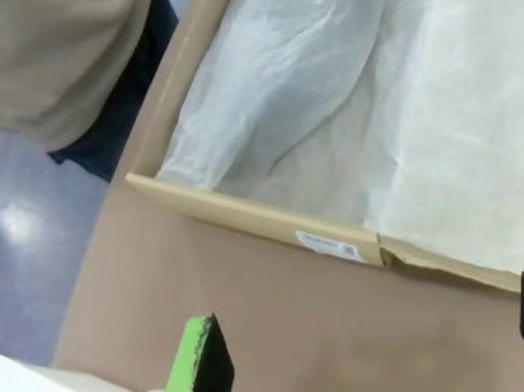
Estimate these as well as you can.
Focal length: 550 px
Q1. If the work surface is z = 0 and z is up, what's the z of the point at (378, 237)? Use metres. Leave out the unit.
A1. 0.125

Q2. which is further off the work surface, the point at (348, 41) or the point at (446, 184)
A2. point at (446, 184)

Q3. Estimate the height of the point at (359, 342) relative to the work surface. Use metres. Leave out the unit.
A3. 0.000

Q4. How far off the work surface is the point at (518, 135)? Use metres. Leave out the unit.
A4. 0.068

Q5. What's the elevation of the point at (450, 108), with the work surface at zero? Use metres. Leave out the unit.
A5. 0.109

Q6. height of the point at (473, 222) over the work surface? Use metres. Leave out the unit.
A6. 0.087

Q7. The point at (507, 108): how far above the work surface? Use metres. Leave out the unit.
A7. 0.077

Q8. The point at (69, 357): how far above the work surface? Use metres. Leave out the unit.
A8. 0.000

